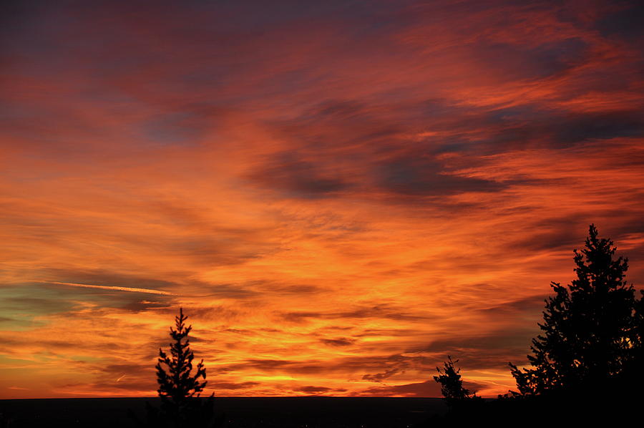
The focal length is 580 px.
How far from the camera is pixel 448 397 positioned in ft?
220

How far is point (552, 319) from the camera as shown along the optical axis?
149ft

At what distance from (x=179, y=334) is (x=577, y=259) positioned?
107ft

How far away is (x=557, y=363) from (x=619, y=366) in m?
4.89

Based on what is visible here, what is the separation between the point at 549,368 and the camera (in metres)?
45.5

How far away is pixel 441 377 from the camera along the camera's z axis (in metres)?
66.6

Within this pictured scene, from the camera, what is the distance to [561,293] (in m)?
45.5

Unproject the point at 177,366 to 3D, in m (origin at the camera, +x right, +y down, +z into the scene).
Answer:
(-11.89, 12.54, 47.72)

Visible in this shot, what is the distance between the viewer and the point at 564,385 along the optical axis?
143 ft

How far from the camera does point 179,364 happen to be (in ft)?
157

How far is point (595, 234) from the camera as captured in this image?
4475 cm

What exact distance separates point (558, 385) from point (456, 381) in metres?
23.7

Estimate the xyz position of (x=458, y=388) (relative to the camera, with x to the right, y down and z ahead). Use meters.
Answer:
(15.84, 20.25, 67.25)

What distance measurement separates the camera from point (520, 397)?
46.9 meters

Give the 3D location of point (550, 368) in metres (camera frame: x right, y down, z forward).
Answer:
(17.95, 12.16, 45.44)
